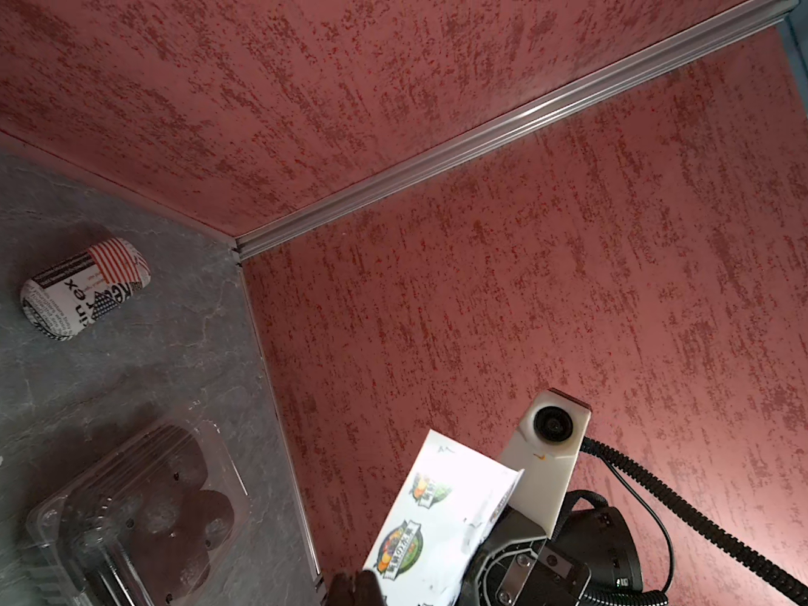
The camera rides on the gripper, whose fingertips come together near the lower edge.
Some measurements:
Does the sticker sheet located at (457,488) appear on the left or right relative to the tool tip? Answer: Right.
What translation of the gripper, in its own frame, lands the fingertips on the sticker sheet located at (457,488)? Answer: Right by 1.6 inches, down by 1.0 inches, forward by 2.3 inches.
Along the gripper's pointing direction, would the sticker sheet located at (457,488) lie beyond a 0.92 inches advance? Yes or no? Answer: Yes.
